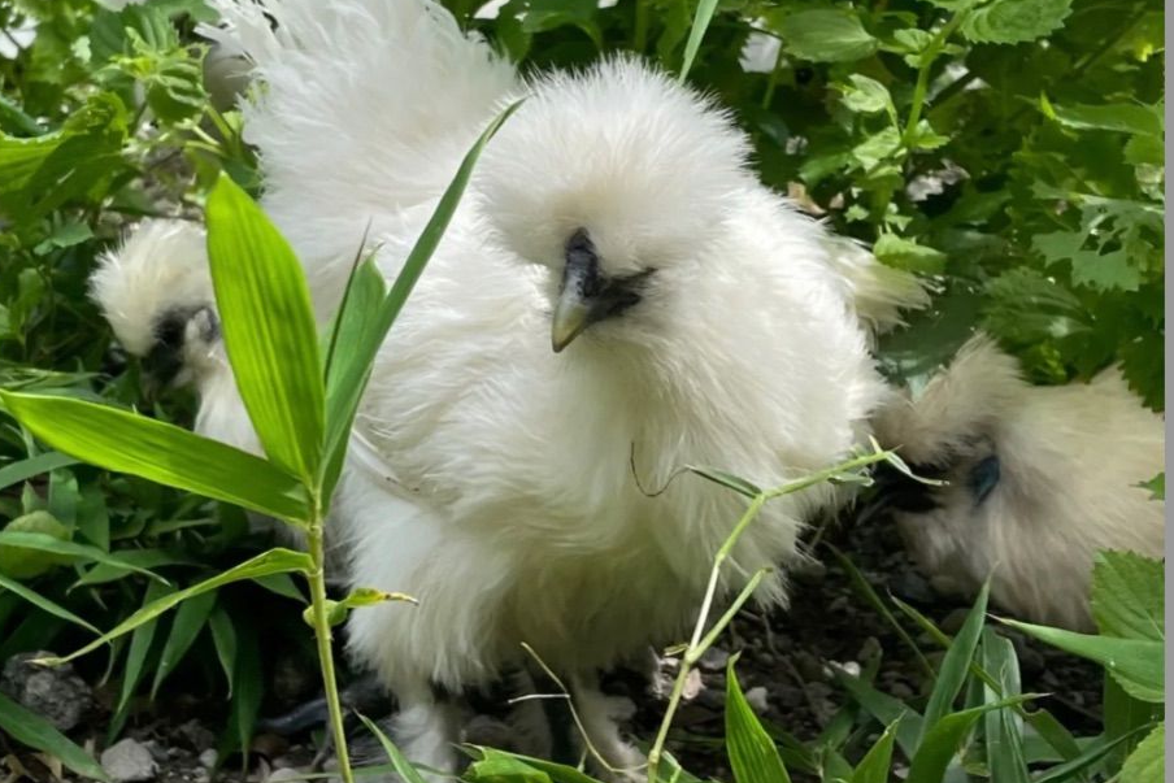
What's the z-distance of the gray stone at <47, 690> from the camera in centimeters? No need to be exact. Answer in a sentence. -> Looking through the camera, the gray stone at <47, 690> is about 107 centimeters away.
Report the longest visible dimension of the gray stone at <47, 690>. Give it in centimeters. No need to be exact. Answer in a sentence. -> In the real world, the longest dimension of the gray stone at <47, 690> is about 5 centimeters.
